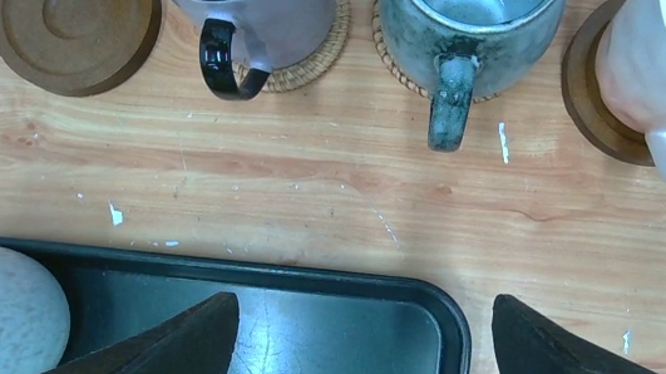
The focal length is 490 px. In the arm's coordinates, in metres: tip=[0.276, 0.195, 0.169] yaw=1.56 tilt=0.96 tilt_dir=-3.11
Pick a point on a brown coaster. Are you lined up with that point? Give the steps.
Brown coaster: at (606, 133)
Spot straight below the gripper: (385, 297)
Error right in the image ~ 0.133 m
Error up in the image ~ 0.098 m
Image right, in the arm's axes = (cos(yaw), sin(yaw)) = (cos(1.56), sin(1.56)) = (0.011, 1.000)
Image up, in the arm's axes = (-sin(yaw), cos(yaw)) = (-1.000, 0.011)
Move = error right * image right + error up * image up = 0.133 * (0.011, 1.000) + 0.098 * (-1.000, 0.011) = (-0.097, 0.134) m
New position = tip + move = (0.276, 0.195) + (-0.097, 0.134) = (0.179, 0.329) m
Length of the move = sqrt((-0.097)**2 + 0.134**2) = 0.165 m
Lined up (within 0.02 m)? 0.165 >= 0.02, so no
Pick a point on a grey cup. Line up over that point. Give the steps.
Grey cup: at (486, 11)
Spot straight below the gripper: (385, 297)
Error right in the image ~ 0.061 m
Error up in the image ~ 0.172 m
Image right, in the arm's axes = (cos(yaw), sin(yaw)) = (cos(1.56), sin(1.56)) = (0.011, 1.000)
Image up, in the arm's axes = (-sin(yaw), cos(yaw)) = (-1.000, 0.011)
Move = error right * image right + error up * image up = 0.061 * (0.011, 1.000) + 0.172 * (-1.000, 0.011) = (-0.171, 0.063) m
New position = tip + move = (0.276, 0.195) + (-0.171, 0.063) = (0.105, 0.258) m
Length of the move = sqrt((-0.171)**2 + 0.063**2) = 0.182 m
Lined up to begin with (within 0.02 m)? 0.182 >= 0.02, so no
